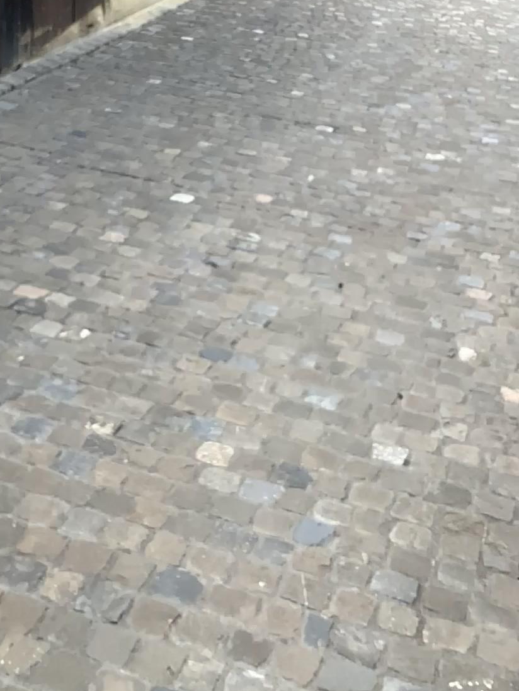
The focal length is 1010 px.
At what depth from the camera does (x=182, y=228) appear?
4005mm

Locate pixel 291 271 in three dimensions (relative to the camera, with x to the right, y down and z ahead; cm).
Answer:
(12, -28, 376)

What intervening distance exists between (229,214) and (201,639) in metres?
2.47

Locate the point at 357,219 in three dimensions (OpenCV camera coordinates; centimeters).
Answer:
(42, -54, 432)

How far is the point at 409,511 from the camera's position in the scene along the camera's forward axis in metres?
2.48

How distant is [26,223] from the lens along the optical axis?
12.6 feet

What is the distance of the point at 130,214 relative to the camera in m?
4.07

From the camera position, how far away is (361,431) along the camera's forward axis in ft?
9.14

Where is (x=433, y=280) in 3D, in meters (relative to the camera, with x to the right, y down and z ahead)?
(0.64, -0.24, 3.81)

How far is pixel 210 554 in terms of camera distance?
2241mm

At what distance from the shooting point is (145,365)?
2.96 meters

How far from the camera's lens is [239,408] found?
2815 mm

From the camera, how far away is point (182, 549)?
2.24 meters

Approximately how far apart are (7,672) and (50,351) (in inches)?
49.5
